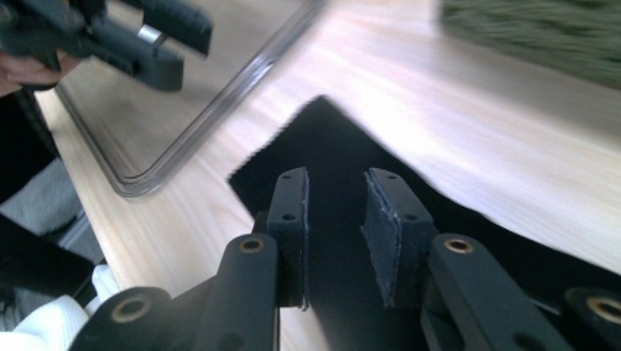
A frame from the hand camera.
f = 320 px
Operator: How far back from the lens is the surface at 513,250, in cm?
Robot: 11.4
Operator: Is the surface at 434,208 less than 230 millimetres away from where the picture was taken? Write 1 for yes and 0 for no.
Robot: 1
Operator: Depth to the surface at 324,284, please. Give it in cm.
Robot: 12.9
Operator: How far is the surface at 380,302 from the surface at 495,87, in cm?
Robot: 11.5
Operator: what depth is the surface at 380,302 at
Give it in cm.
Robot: 11.0
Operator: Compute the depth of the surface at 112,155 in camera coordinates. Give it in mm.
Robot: 235
